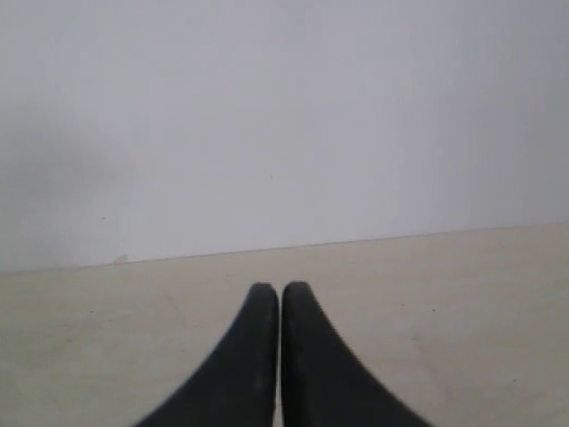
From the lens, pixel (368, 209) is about 27 in away.
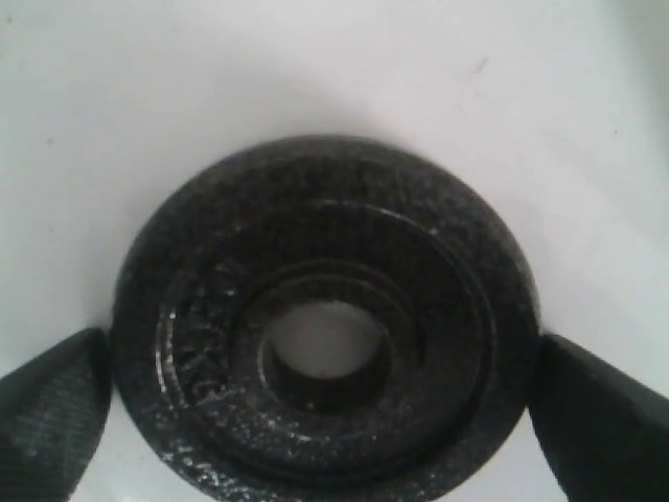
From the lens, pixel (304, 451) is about 5 in away.
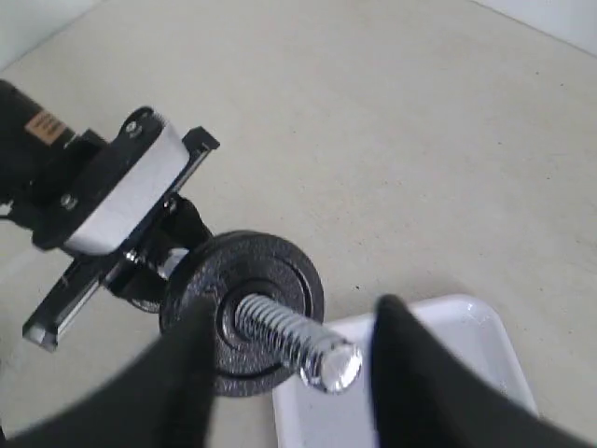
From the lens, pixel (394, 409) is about 3 in away.
